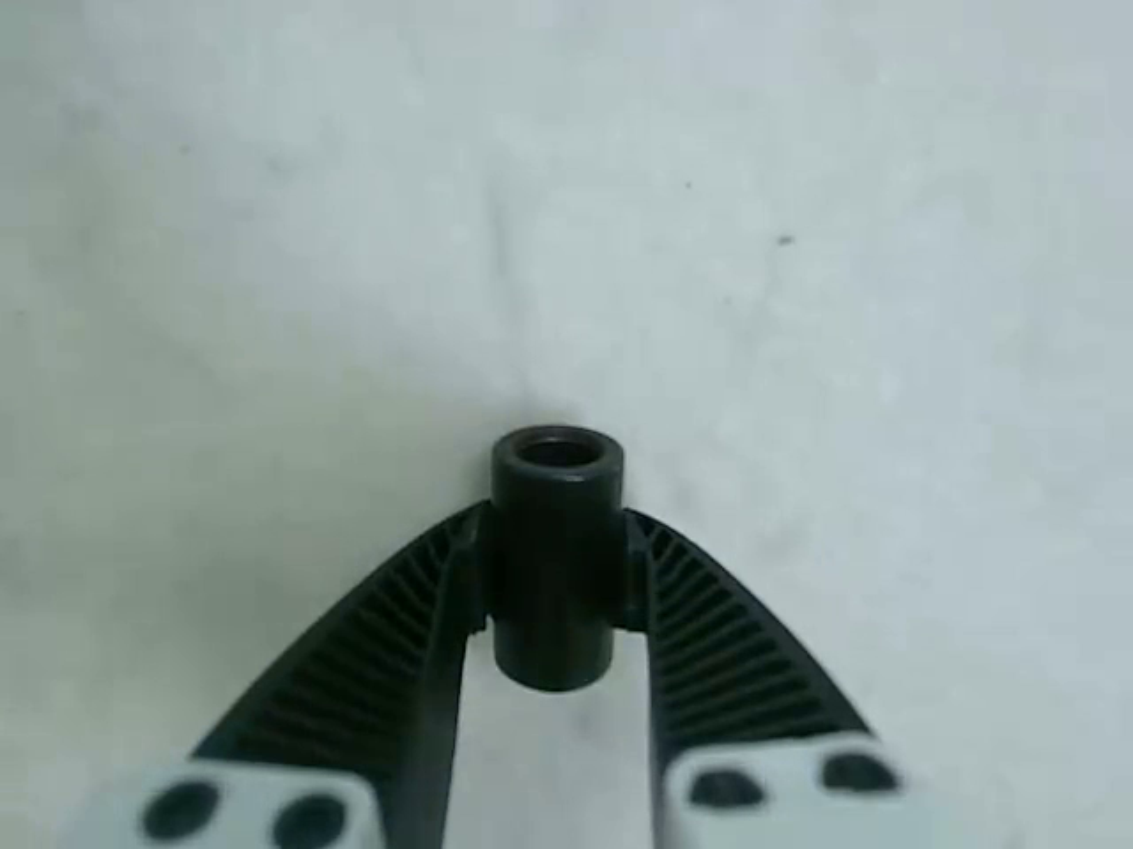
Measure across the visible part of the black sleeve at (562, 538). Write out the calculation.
Real size ≈ 4.5 cm
Opposite edges: (556, 424), (572, 691)
Size in the image = √((572 − 556)² + (691 − 424)²) = 267 px
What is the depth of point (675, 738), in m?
0.087
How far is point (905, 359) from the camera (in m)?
0.148
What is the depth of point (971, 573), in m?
0.164
